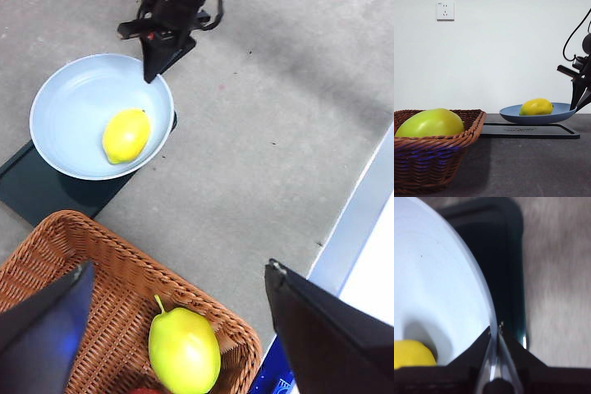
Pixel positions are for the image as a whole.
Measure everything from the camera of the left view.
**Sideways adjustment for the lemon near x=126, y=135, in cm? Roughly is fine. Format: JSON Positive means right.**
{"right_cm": -7}

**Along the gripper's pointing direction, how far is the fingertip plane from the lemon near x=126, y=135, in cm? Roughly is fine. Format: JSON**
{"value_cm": 40}

